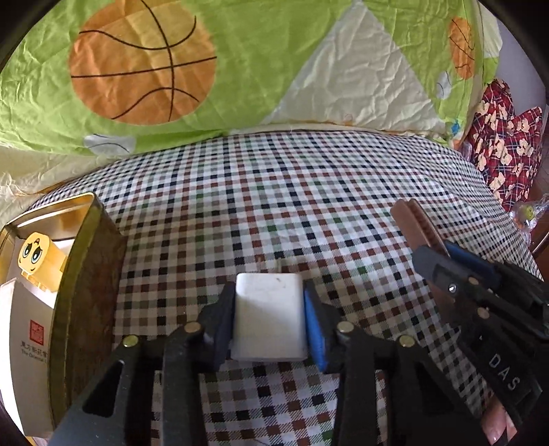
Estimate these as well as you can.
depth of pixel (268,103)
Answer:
Around 8.1 inches
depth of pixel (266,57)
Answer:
Around 6.3 inches
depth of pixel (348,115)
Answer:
Around 9.8 inches
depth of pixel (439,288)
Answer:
Around 3.4 inches
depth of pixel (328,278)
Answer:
Around 5.3 inches
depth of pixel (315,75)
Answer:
Around 7.5 inches
